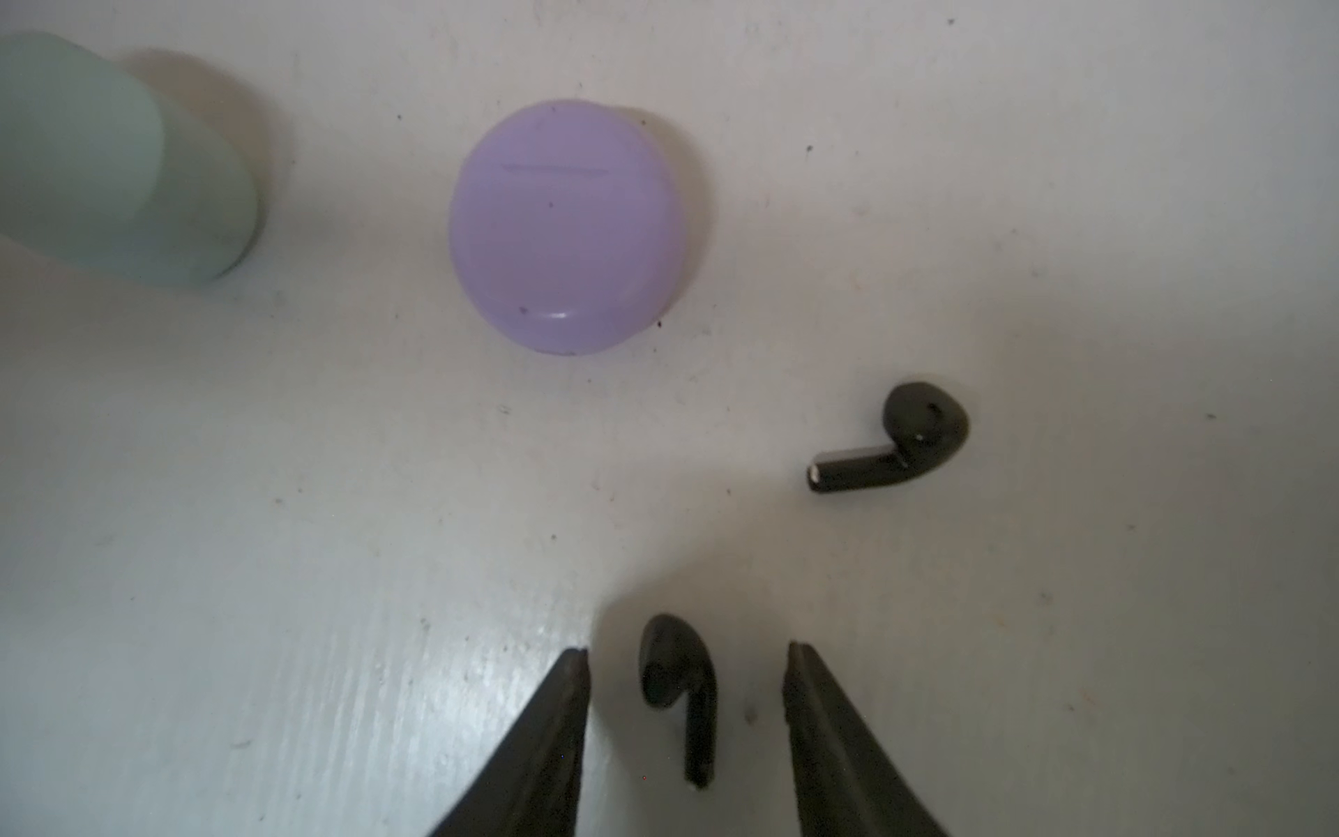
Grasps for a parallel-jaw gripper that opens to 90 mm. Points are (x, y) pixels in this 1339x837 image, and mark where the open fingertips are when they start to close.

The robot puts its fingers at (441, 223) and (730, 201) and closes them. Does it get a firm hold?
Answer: Yes

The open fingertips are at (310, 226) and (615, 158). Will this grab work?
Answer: No

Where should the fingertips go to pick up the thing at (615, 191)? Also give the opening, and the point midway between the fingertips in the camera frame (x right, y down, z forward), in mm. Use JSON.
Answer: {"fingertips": [[453, 346], [711, 158]], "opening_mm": 70, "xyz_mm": [-24, -32, 106]}

